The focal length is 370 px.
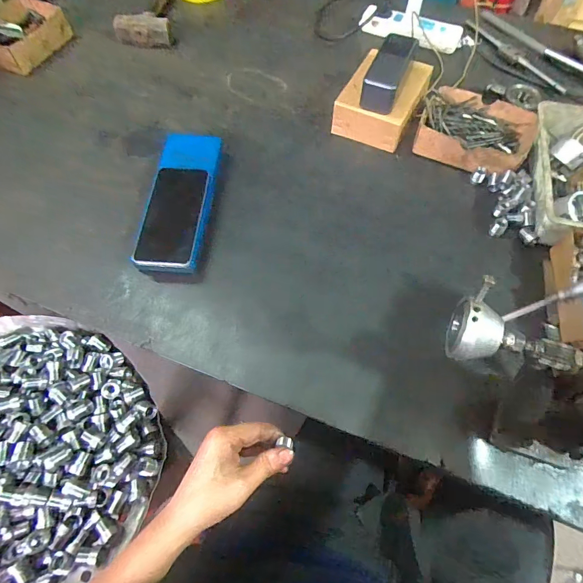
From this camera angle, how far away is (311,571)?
0.429 m

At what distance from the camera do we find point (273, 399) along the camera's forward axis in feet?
1.472

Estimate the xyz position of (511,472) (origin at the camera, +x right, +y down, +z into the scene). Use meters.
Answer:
(0.240, 0.198, 0.405)

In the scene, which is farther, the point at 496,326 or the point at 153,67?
the point at 153,67

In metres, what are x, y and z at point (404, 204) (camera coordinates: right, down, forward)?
(0.179, -0.138, 0.590)

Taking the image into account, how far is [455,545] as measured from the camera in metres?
0.467

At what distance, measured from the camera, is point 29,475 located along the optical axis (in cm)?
39.8

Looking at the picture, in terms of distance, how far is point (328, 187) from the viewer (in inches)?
23.76

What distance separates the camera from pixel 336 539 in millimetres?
461

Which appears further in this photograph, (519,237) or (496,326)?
(519,237)

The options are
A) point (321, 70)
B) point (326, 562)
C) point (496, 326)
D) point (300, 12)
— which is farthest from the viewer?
point (300, 12)

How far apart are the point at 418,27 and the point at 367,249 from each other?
21.16 inches

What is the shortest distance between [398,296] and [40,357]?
1.547 ft

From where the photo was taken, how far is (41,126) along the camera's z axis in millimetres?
660

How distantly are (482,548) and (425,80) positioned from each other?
700 mm

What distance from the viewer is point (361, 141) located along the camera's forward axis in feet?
2.071

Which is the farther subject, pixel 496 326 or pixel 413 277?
pixel 413 277

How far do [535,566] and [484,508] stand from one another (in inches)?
2.97

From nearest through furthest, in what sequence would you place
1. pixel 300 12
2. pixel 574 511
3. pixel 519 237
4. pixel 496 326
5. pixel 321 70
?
1. pixel 496 326
2. pixel 574 511
3. pixel 519 237
4. pixel 321 70
5. pixel 300 12

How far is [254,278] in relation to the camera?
0.512m

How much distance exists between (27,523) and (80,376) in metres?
0.158

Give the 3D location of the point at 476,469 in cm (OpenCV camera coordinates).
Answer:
(20.3, 19.6, 40.7)

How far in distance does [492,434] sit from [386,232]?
0.973 ft
